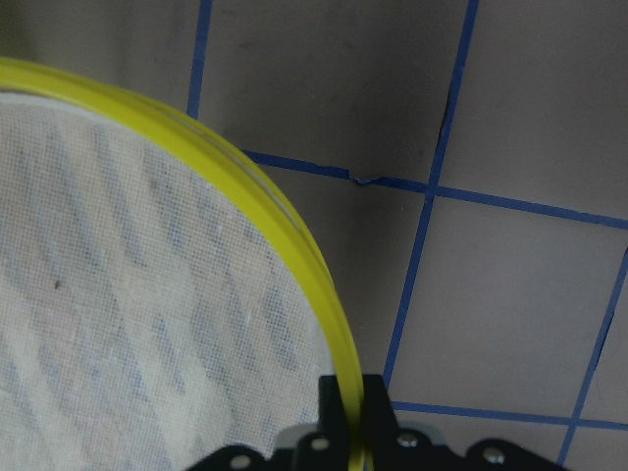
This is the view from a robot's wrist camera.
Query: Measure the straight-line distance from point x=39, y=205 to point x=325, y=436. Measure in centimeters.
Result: 13 centimeters
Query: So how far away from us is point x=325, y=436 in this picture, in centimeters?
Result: 11 centimeters
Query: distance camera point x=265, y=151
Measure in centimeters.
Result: 43 centimeters
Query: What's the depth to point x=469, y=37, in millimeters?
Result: 425 millimeters
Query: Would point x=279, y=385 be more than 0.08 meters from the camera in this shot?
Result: Yes
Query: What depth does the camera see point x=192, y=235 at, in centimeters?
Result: 16 centimeters
